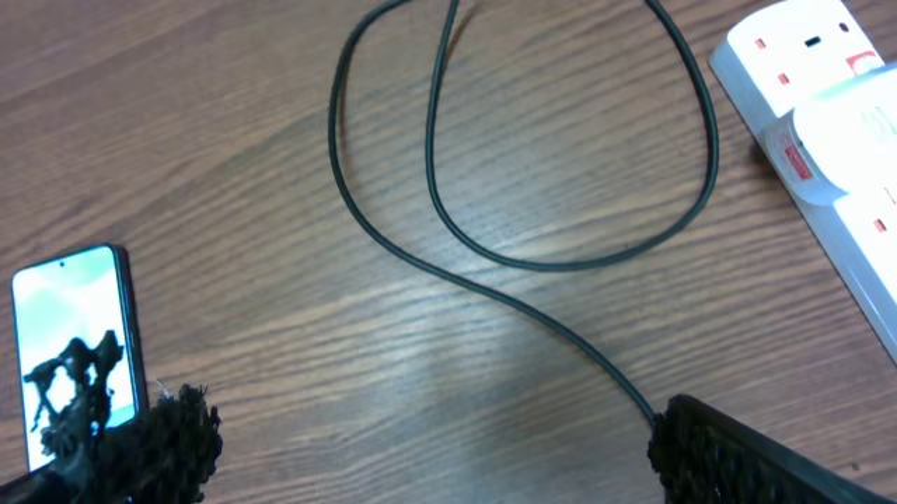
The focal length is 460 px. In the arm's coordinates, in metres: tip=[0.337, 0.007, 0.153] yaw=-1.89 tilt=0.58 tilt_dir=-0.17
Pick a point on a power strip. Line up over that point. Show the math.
Power strip: pixel (795, 51)
Going straight down, the gripper lands at: (473, 352)
Gap right in the image ≈ 0.169 m
Gap up in the image ≈ 0.156 m
Image right, in the arm's axes = (cos(yaw), sin(yaw)) = (cos(-1.89), sin(-1.89)) = (-0.314, -0.949)
Image up, in the arm's axes = (-sin(yaw), cos(yaw)) = (0.949, -0.314)
Move = gap right · image right + gap up · image up = 0.169 · (-0.314, -0.949) + 0.156 · (0.949, -0.314) = (0.095, -0.209) m
Target = tip + move = (0.337, 0.007) + (0.095, -0.209) = (0.432, -0.202) m
Distance to move = √(0.095² + (-0.209)²) = 0.230 m
Lined up to begin with (within 0.02 m)? 0.230 ≥ 0.02, so no
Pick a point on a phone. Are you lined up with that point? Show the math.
Phone: pixel (73, 293)
Going straight down, the gripper lands at: (473, 352)
Gap right in the image ≈ -0.249 m
Gap up in the image ≈ 0.033 m
Image right, in the arm's axes = (cos(yaw), sin(yaw)) = (cos(-1.89), sin(-1.89)) = (-0.314, -0.949)
Image up, in the arm's axes = (-sin(yaw), cos(yaw)) = (0.949, -0.314)
Move = gap right · image right + gap up · image up = -0.249 · (-0.314, -0.949) + 0.033 · (0.949, -0.314) = (0.110, 0.226) m
Target = tip + move = (0.337, 0.007) + (0.110, 0.226) = (0.447, 0.233) m
Distance to move = √(0.110² + 0.226²) = 0.251 m
Lined up (within 0.02 m)? 0.251 ≥ 0.02, so no
